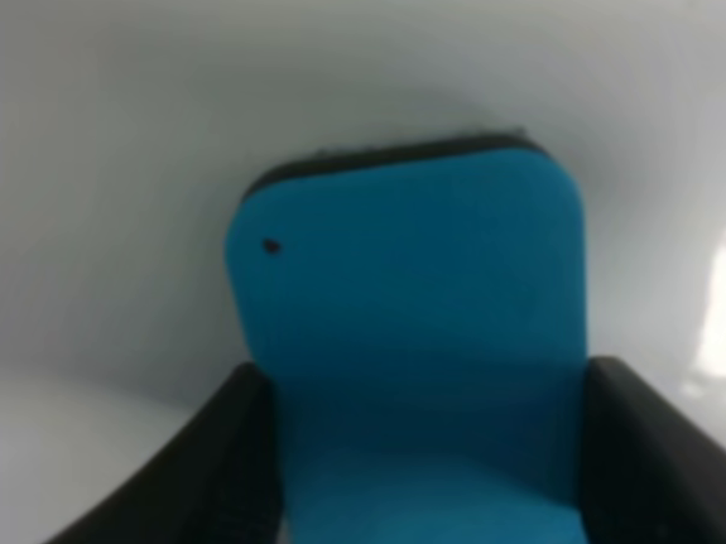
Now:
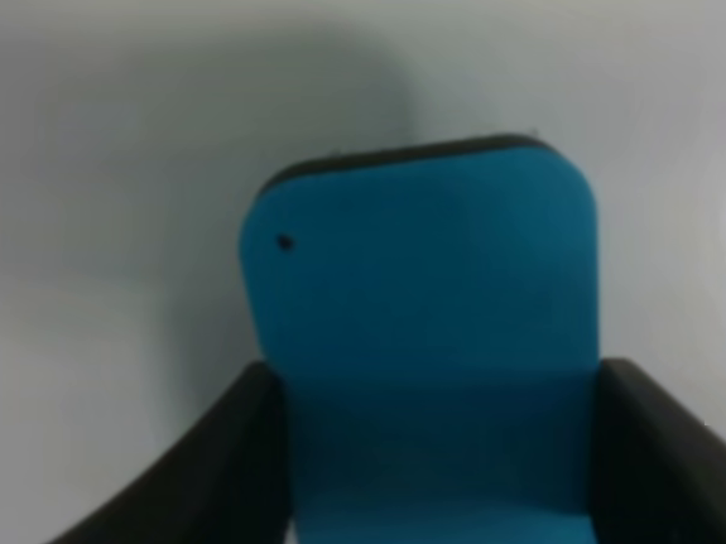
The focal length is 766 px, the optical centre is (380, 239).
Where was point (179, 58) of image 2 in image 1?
out of view
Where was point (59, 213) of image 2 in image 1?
out of view
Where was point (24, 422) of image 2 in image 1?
out of view
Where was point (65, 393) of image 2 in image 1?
out of view
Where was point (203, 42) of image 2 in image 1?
out of view
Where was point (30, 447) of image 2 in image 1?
out of view
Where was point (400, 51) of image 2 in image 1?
out of view
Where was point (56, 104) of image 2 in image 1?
out of view
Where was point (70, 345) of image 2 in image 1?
out of view
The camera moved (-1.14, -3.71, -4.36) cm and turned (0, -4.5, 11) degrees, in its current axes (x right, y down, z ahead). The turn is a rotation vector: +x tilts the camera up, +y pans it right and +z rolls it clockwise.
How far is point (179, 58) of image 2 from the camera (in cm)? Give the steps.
Same point in image 1: out of view, so can't triangulate
Depth by eye ≈ 14.1 cm
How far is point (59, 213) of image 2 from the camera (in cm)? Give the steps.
Same point in image 1: out of view, so can't triangulate
Depth by eye ≈ 14.6 cm
